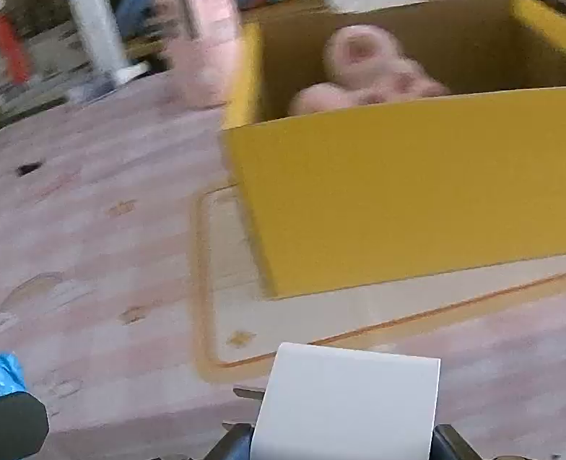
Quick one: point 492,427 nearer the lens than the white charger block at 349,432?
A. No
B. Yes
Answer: A
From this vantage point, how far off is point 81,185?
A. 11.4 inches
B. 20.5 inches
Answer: B
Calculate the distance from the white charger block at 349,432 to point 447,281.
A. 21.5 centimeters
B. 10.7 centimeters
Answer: A
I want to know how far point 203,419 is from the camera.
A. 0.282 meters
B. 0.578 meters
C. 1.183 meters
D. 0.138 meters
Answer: A
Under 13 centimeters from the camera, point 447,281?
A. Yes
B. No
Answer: B
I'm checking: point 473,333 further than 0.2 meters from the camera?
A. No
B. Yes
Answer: B
